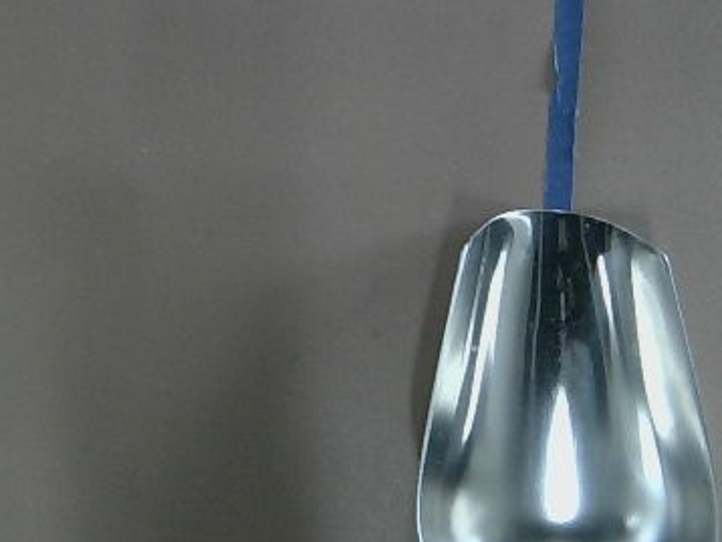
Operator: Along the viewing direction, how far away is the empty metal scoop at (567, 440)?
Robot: 0.330 meters or so.
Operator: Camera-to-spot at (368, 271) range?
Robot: It's about 0.346 meters away.
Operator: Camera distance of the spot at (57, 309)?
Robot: 0.349 meters or so.
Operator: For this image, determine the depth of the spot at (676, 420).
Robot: 0.331 meters, roughly.
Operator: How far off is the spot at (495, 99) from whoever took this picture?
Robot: I'd say 0.339 meters.
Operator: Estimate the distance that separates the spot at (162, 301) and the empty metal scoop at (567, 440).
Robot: Close to 0.152 meters.
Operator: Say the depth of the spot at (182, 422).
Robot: Depth: 0.353 meters.
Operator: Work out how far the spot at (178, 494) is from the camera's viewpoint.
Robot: The camera is 0.356 meters from the spot at (178, 494).
